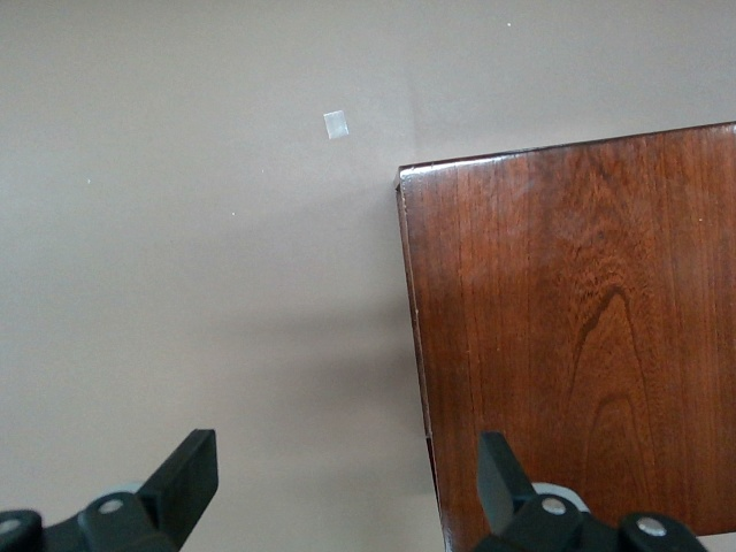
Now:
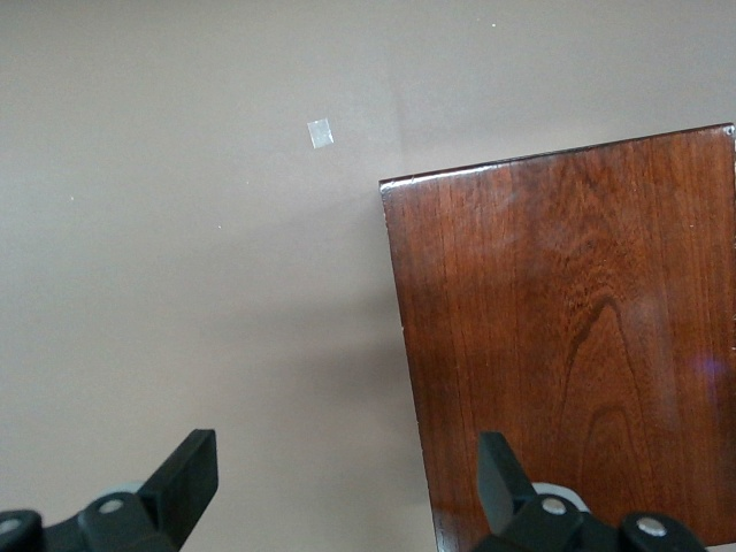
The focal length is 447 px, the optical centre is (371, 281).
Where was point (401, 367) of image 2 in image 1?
[408, 357]
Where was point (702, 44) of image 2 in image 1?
[712, 48]
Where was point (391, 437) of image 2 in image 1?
[395, 427]
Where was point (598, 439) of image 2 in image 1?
[603, 426]
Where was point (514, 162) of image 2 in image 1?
[531, 152]
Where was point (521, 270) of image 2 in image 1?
[534, 258]
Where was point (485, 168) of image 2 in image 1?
[503, 157]
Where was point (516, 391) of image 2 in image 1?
[526, 376]
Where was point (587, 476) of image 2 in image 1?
[591, 462]
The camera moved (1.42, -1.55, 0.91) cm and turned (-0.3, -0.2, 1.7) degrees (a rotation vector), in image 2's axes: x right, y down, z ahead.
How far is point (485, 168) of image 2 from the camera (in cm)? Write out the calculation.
Match in image 1: (503, 157)
Lens distortion: small
Corrected for the turn = (503, 157) rotated by (0.3, 0.2, -1.7) degrees = (501, 150)
Shift in y = 150 − 168 = -18 px
Pixels from centre = 150 − 281 = -131 px
Depth = (focal length × move down − pixels from centre × move ahead) ÷ shift = (447 × (-1.55) − (-131) × 0.91) ÷ (-18) = (-692.85 − (-119.21)) ÷ (-18) = -573.64 ÷ (-18) = 31.9 cm
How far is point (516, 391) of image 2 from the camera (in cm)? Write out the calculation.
Match in image 1: (526, 376)
Lens distortion: small
Corrected for the turn = (526, 376) rotated by (0.3, 0.2, -1.7) degrees = (530, 369)
Shift in y = 369 − 391 = -22 px
Pixels from centre = 369 − 281 = 88 px
Depth = (focal length × move down − pixels from centre × move ahead) ÷ shift = (447 × (-1.55) − 88 × 0.91) ÷ (-22) = (-692.85 − 80.08) ÷ (-22) = -772.93 ÷ (-22) = 35.1 cm
